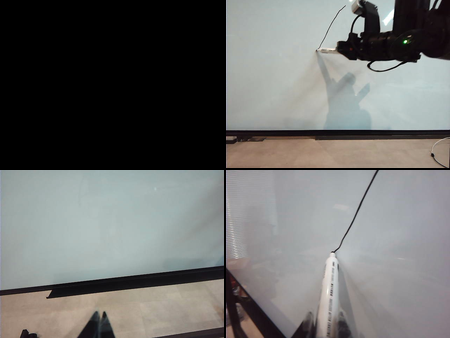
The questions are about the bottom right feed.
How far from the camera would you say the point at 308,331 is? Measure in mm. 79 millimetres
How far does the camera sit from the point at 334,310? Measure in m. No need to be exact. 0.10 metres
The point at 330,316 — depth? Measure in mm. 98 millimetres
